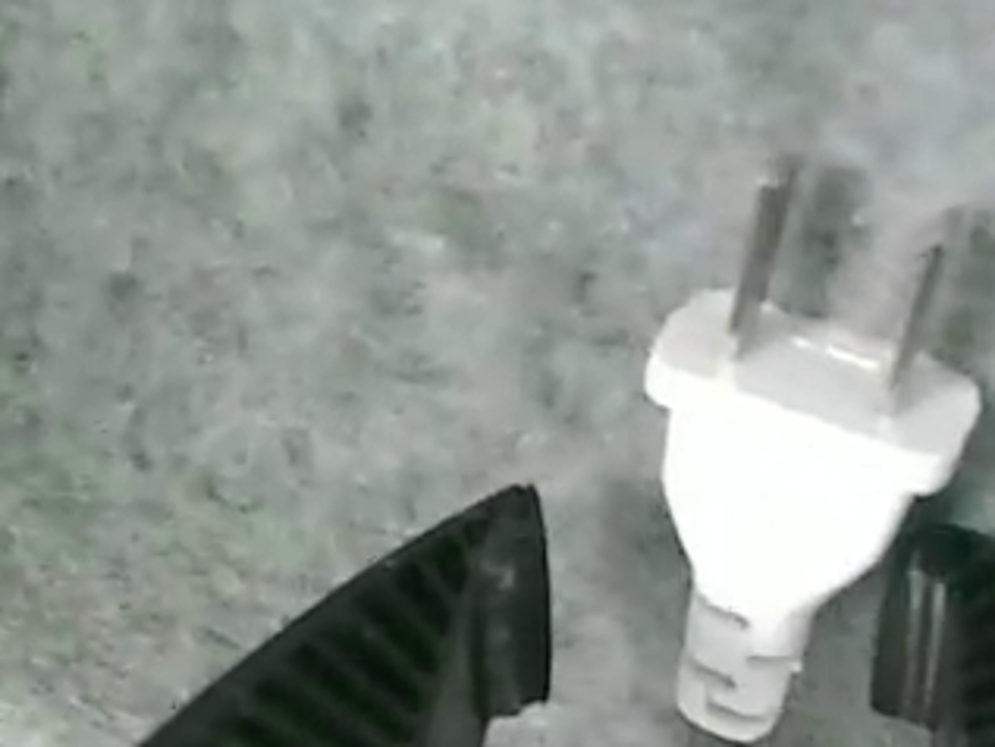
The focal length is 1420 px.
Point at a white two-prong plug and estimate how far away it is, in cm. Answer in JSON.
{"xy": [811, 431], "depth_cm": 12.1}
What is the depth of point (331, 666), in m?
0.103
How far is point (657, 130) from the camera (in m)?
0.122
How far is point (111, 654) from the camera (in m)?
0.179
